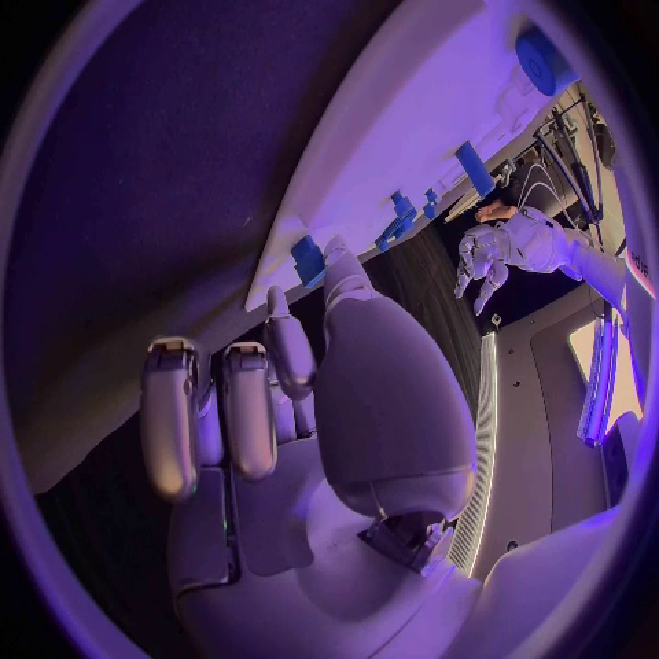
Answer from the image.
Of the surface at x=224, y=321 and the surface at x=349, y=206, the one sitting further away is the surface at x=224, y=321.
Looking through the camera, the surface at x=422, y=175 is about 115 mm away.
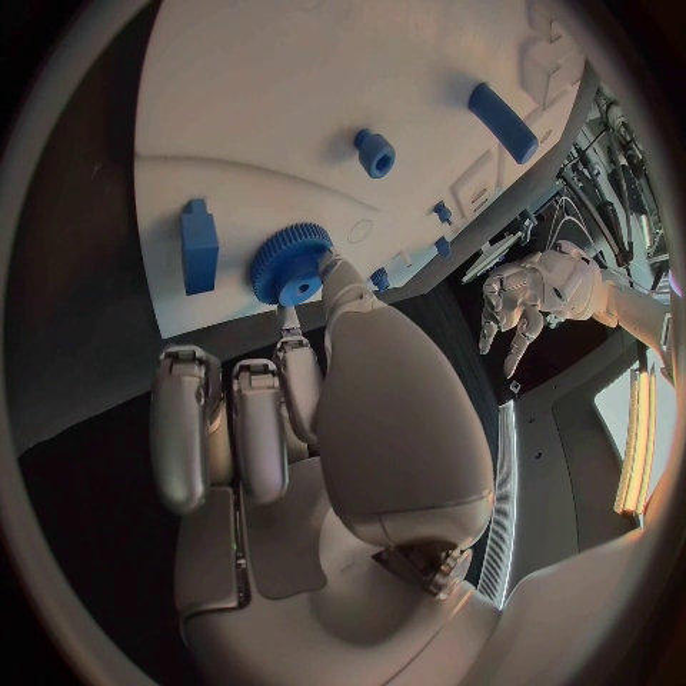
Of the surface at x=303, y=202 and the surface at x=459, y=175, the one sitting further away is the surface at x=459, y=175.
Looking through the camera, the surface at x=255, y=265 is about 106 mm away.
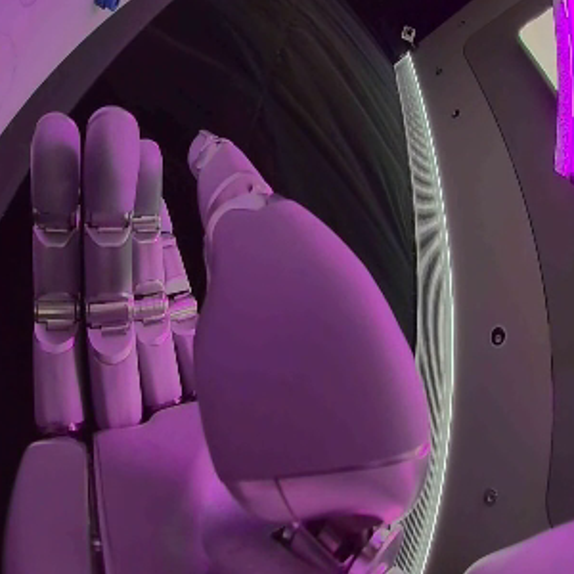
Of the surface at x=207, y=115 and the surface at x=291, y=18, the one sitting further away is the surface at x=291, y=18.
Looking through the camera, the surface at x=192, y=25 is about 596 mm away.
